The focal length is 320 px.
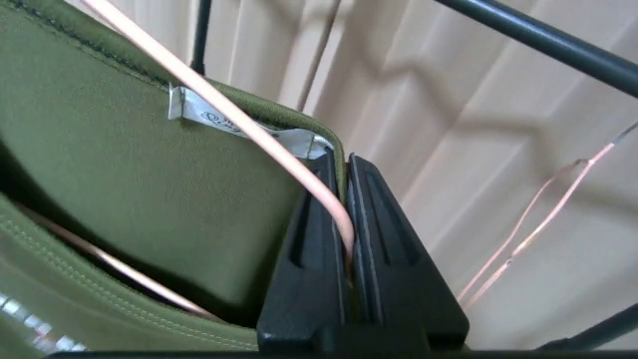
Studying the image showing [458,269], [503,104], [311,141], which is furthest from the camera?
[458,269]

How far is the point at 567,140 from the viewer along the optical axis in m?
0.481

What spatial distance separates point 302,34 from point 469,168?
0.383 meters

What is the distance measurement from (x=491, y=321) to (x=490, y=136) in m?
0.406

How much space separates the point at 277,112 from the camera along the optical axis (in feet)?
0.417

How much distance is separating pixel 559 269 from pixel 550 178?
170 mm

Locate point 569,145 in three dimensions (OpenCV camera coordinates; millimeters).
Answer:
(374, -55, 483)

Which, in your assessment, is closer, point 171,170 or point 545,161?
point 171,170

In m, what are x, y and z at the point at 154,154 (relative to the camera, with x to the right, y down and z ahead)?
(-0.075, -0.013, 0.149)

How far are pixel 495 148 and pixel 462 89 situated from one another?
11.3 centimetres

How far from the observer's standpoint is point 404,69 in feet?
1.830

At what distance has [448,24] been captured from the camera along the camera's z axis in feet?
1.623

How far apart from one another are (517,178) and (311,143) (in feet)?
1.735

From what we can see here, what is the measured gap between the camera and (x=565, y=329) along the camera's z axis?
59.2cm

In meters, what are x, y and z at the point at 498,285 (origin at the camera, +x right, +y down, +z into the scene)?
(0.355, 0.204, 0.640)

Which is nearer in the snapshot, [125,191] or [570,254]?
[125,191]

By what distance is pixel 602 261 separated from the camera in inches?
20.39

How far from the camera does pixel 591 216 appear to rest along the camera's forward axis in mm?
503

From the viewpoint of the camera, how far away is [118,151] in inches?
5.89

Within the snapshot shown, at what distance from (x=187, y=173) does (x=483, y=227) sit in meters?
0.594

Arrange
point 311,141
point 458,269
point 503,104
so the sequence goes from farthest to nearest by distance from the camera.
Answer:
point 458,269 > point 503,104 > point 311,141

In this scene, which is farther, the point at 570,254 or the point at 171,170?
the point at 570,254

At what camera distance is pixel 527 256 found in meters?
0.585
